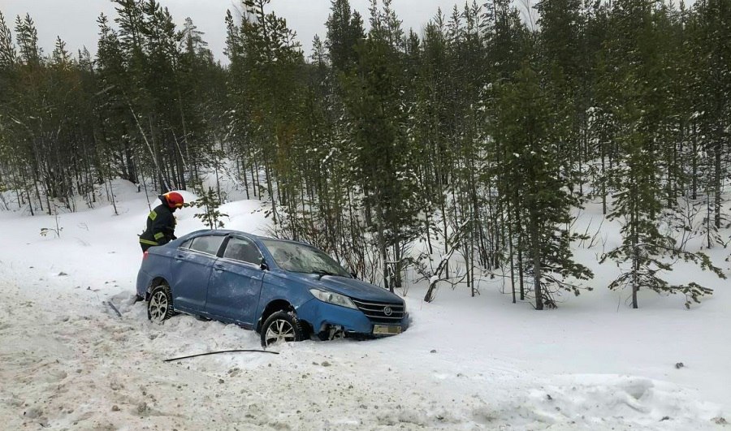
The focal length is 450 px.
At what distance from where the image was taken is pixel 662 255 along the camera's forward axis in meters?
12.5

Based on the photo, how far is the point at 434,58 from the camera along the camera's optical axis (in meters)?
29.5

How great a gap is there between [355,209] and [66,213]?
79.5 feet

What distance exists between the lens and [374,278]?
1180 centimetres

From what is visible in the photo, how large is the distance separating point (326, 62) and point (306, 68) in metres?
14.6

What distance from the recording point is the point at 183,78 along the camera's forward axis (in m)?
29.7

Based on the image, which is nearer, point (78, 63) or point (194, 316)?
point (194, 316)

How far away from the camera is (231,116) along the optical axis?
112ft

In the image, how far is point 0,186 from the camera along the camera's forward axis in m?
28.5

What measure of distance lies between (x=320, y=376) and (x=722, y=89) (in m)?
21.8

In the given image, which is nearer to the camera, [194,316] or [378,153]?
[194,316]

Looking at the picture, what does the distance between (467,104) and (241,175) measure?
73.2 ft

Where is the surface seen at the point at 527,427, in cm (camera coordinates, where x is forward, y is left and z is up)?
(384, -139, -182)

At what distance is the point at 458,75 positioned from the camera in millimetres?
30859

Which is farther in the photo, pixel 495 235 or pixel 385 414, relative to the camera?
pixel 495 235

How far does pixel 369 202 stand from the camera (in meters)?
13.3

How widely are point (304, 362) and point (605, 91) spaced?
2153 centimetres

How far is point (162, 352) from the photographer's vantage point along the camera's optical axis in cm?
559

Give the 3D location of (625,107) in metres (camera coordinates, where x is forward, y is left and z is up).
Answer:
(11.55, -6.73, 2.79)

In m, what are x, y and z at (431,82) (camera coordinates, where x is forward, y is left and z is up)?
(23.00, -3.41, 6.86)

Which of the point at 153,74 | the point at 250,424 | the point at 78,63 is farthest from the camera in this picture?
the point at 78,63

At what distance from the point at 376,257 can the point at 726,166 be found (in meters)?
19.4

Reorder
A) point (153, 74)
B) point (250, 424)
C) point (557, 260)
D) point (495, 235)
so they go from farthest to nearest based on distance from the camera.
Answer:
point (153, 74) → point (495, 235) → point (557, 260) → point (250, 424)
